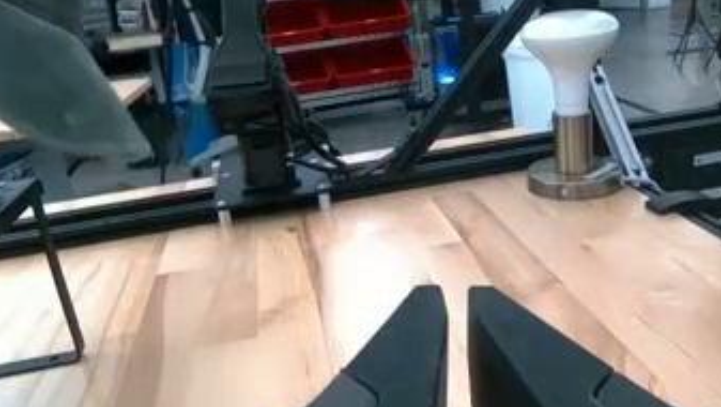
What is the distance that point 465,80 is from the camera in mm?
781

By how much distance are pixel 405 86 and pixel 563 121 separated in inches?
139.49

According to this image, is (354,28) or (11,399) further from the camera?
(354,28)

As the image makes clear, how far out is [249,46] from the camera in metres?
0.712

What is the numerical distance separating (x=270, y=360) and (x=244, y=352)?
0.081 feet

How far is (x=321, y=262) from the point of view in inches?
24.42

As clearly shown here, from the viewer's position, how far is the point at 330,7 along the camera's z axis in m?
4.017

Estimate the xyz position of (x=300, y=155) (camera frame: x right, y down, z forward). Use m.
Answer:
(-0.071, -0.058, 0.846)

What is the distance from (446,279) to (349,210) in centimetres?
20.4

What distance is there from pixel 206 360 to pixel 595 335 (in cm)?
26.6

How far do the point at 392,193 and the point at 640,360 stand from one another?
0.398 metres

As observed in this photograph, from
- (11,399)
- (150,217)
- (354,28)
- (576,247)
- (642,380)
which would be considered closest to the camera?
(642,380)

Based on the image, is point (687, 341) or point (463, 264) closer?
point (687, 341)

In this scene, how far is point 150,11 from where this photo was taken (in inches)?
132.79

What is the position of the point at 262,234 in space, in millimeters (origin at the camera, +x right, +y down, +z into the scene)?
(-98, 31, 710)

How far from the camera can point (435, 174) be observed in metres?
0.789

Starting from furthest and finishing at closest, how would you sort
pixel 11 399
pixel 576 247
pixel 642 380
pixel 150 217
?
1. pixel 150 217
2. pixel 576 247
3. pixel 11 399
4. pixel 642 380

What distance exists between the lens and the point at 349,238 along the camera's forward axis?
667 millimetres

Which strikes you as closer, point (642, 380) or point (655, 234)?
point (642, 380)

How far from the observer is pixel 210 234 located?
730 mm

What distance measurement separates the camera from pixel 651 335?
438 mm

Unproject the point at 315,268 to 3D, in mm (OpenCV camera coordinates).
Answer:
(-38, 57, 612)

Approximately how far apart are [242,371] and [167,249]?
0.892 feet
